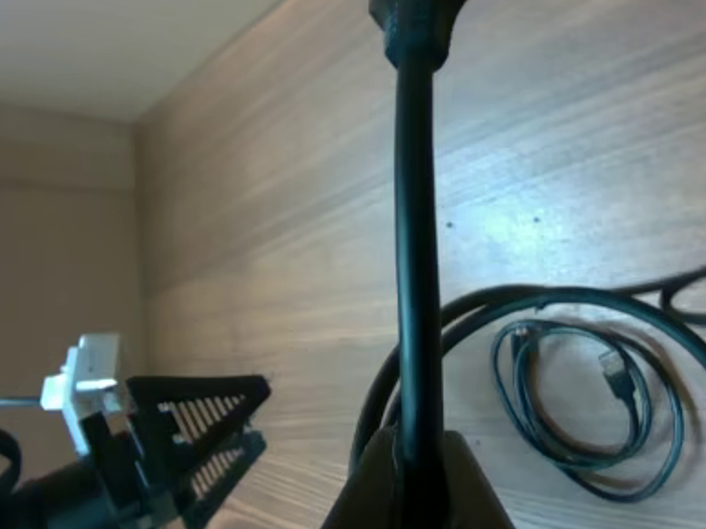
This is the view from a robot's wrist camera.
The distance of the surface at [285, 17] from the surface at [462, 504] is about 67.0 cm.
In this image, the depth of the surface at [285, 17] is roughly 65.9 cm.
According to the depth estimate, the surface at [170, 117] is 88.2 cm from the camera.
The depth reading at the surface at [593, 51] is 38.3 cm.
